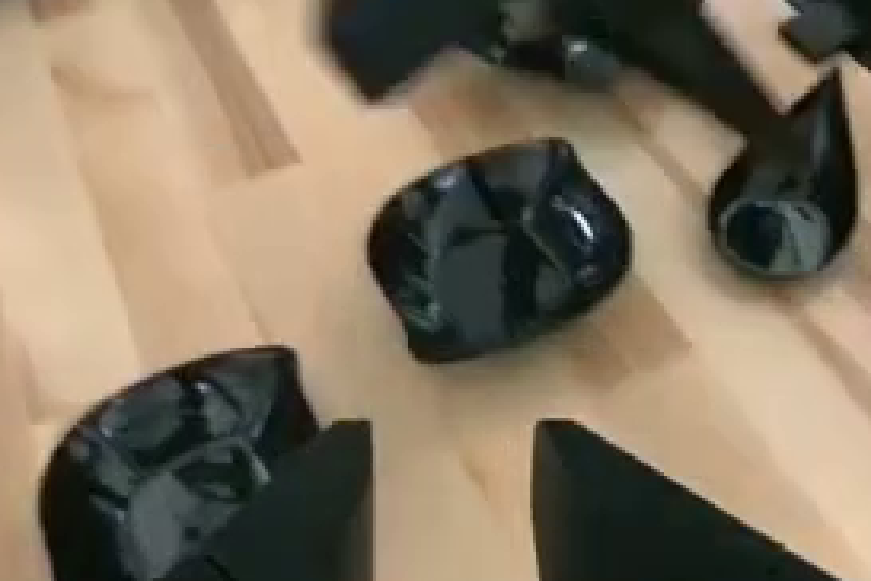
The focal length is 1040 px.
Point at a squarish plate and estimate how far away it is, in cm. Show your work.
Location: (173, 451)
Edge pixels: (49, 552), (295, 359)
Size in the image = √((295 - 49)² + (552 - 359)²) = 313 px
Real size ≈ 9.5 cm
Depth = focal length × real size / size in the image = 1040 × 9.5 / 313 = 31.6 cm
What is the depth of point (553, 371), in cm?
35.5
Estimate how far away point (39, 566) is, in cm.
33.0
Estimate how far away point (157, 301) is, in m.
0.40
